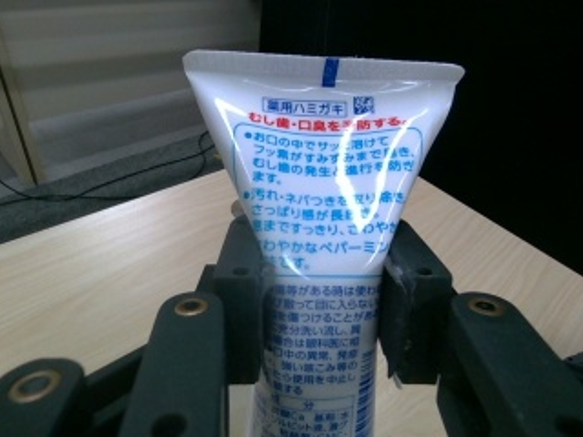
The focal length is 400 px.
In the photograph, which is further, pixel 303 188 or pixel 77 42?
pixel 77 42

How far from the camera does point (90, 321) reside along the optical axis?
1.038 ft

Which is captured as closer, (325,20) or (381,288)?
(381,288)

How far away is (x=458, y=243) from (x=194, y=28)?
1.366 meters

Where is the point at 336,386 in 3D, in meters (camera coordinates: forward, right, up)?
(0.087, 0.010, -0.037)

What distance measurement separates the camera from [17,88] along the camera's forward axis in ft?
3.825

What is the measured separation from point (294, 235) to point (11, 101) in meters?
1.435

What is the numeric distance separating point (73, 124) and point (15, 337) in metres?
1.506

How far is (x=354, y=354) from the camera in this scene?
0.087 m

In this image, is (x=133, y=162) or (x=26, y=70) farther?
(x=133, y=162)

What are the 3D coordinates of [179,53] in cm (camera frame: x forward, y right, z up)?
(148.8, -42.6, 62.8)

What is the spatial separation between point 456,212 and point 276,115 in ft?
1.581

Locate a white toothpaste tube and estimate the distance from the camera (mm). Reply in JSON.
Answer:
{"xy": [321, 182], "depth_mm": 86}

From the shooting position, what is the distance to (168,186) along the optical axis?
1.547 metres

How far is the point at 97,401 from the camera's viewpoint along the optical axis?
0.063 metres

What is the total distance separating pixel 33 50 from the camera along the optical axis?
1.143 meters

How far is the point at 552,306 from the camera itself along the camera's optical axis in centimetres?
41.5

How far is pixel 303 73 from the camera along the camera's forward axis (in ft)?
0.285
